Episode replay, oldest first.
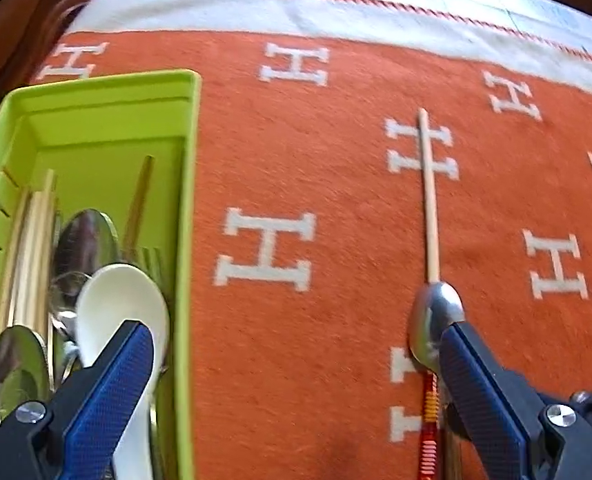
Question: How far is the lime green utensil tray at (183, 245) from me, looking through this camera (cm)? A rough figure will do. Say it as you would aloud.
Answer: Sixteen centimetres.

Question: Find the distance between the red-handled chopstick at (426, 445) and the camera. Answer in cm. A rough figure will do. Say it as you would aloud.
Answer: Seventeen centimetres.

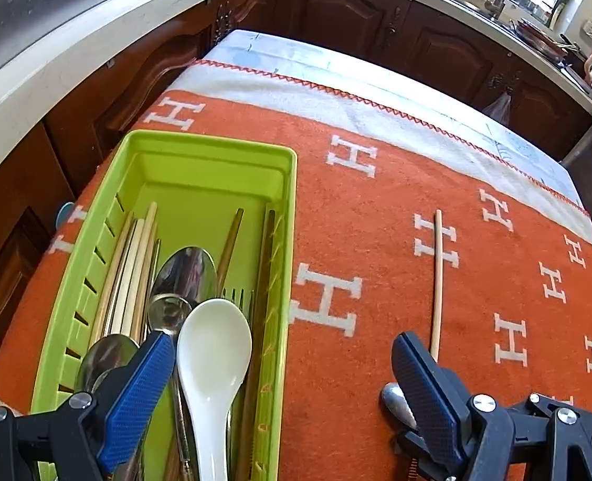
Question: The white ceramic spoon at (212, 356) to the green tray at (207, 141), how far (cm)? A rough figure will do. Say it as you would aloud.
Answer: Fourteen centimetres.

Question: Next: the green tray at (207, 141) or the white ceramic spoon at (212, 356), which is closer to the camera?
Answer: The white ceramic spoon.

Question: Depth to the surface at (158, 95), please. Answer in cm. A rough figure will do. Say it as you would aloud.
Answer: Thirty-seven centimetres.

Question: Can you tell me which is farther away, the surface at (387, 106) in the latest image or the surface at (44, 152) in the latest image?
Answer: The surface at (387, 106) in the latest image.

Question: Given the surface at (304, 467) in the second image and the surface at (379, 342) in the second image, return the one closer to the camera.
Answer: The surface at (304, 467) in the second image.

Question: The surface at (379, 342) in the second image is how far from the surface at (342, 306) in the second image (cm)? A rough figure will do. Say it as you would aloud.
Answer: Four centimetres.

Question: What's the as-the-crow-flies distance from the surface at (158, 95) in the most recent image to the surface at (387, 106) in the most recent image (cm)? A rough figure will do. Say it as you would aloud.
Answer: Thirty centimetres.

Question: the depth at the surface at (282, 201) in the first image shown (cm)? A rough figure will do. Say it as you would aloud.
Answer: Twenty-three centimetres.

